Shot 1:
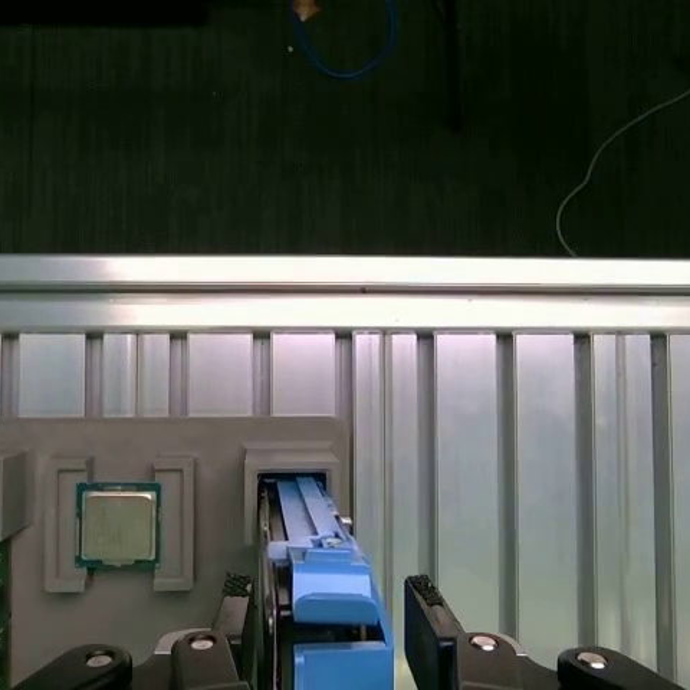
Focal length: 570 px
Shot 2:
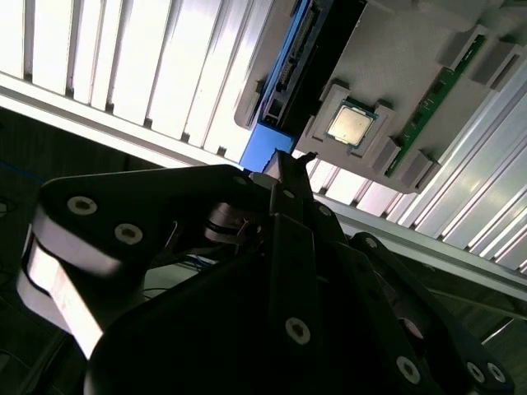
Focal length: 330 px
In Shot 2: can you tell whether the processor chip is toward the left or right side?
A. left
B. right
B

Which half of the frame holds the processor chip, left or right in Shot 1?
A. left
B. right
A

